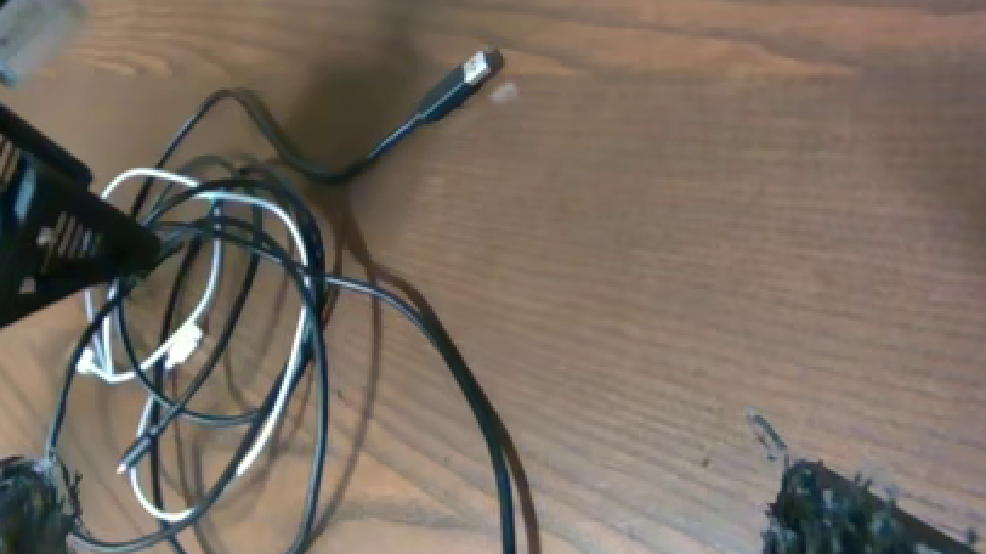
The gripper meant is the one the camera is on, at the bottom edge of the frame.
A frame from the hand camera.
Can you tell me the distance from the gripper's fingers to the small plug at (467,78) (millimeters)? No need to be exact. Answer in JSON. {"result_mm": 282}
